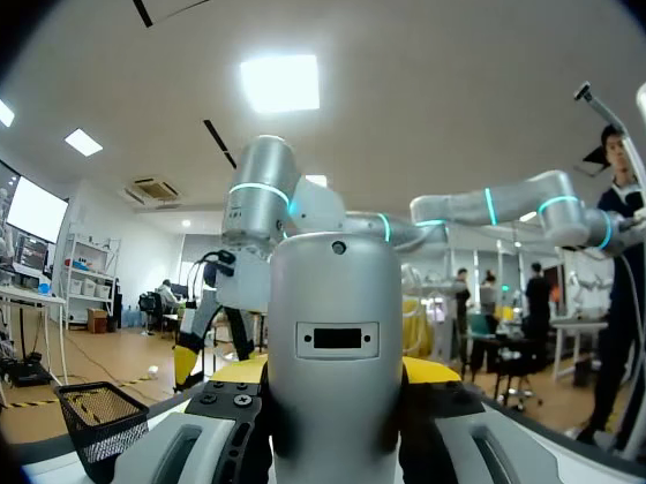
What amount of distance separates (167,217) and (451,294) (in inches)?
201.09

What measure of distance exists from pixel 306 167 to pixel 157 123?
1.93m

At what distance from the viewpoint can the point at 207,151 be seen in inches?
102.58

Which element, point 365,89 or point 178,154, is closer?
point 365,89

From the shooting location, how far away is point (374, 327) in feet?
0.24

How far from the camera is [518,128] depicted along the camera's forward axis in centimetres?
166.4

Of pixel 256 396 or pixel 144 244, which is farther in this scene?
pixel 144 244

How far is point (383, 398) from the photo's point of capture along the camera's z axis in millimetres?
70

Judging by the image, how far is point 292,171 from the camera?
1.291 ft

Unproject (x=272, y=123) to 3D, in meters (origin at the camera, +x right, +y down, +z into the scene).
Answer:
(-0.513, -1.184, 2.211)

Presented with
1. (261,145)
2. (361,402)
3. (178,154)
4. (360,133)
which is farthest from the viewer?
(178,154)

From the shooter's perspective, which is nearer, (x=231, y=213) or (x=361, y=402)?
(x=361, y=402)

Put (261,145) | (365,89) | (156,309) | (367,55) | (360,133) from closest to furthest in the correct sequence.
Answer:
(261,145)
(367,55)
(365,89)
(360,133)
(156,309)

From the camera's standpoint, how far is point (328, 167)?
295.9 centimetres

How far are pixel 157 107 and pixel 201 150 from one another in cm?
86.6

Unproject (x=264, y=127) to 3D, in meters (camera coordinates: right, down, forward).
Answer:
(-0.607, -1.177, 2.263)

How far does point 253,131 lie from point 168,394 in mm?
2710

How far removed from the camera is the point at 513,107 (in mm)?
1457

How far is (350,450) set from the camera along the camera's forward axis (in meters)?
0.06

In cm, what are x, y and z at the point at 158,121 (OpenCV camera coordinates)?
(-178.6, -131.6, 195.7)

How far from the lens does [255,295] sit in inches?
11.63

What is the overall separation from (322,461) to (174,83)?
2.49m

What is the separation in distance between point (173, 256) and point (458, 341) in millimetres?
5917
